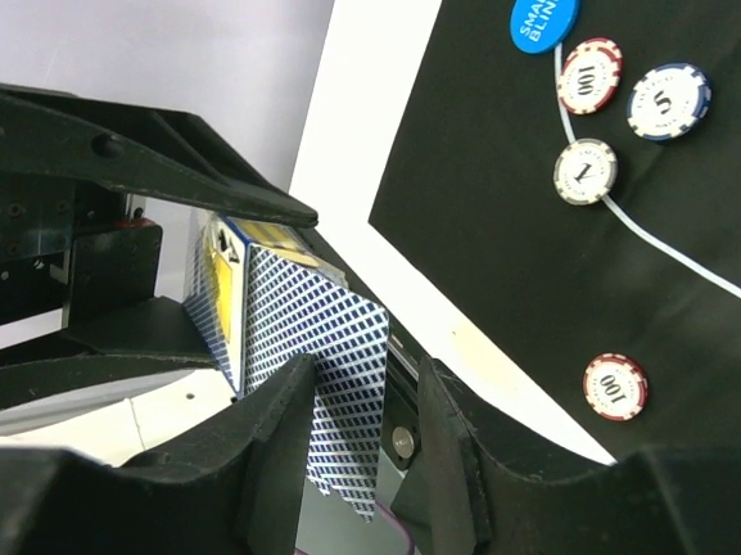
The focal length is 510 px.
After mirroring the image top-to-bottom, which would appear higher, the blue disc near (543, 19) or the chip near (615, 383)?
The chip.
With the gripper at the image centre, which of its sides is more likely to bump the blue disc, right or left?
Right.
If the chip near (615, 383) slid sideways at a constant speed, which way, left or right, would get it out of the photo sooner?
Right.
